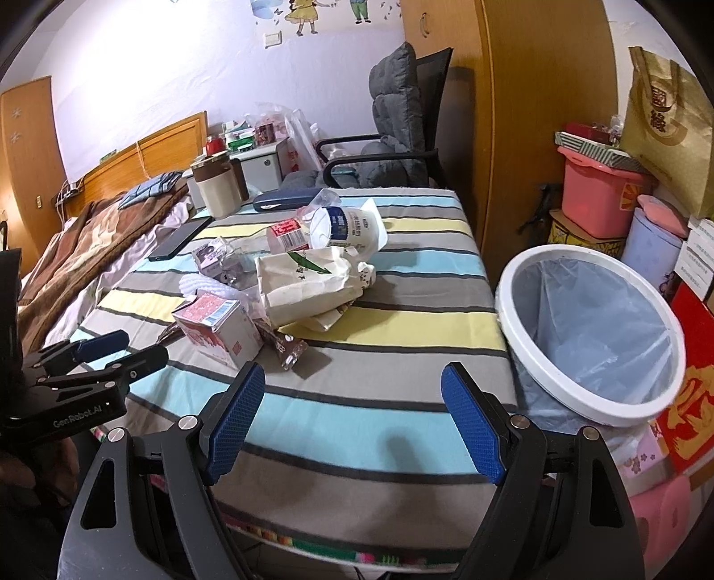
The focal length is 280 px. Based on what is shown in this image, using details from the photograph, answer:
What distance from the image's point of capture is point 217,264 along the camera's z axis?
0.998 feet

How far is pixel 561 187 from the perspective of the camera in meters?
0.578

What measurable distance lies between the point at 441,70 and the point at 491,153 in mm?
250

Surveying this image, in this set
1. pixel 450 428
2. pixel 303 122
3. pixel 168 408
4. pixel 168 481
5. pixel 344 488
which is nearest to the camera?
pixel 168 481

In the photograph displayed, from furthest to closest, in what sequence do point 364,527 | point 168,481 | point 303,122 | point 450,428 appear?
point 303,122 → point 450,428 → point 364,527 → point 168,481

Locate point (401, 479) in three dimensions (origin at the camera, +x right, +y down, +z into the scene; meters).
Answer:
(0.031, 0.110, 0.136)

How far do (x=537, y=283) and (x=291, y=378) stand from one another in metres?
0.302

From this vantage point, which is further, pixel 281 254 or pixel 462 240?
pixel 462 240

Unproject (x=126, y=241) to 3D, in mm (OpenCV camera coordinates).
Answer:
(-752, -186, 682)

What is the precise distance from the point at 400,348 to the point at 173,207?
109.6cm

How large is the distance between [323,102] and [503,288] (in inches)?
51.23

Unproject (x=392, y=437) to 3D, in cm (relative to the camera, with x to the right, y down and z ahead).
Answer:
(2.7, 9.1, 15.9)

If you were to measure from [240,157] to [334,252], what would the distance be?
85.8 cm

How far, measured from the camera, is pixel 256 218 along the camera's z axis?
483 millimetres

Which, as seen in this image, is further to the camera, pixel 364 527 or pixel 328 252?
pixel 328 252

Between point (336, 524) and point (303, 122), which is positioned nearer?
point (336, 524)

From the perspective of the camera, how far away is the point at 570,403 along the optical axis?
0.135 metres

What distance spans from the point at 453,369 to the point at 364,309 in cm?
15.7

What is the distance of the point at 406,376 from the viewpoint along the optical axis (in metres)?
0.195

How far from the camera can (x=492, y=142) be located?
0.549 meters

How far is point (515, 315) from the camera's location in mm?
202

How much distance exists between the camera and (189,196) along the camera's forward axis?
3.203ft

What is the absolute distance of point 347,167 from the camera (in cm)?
89.5
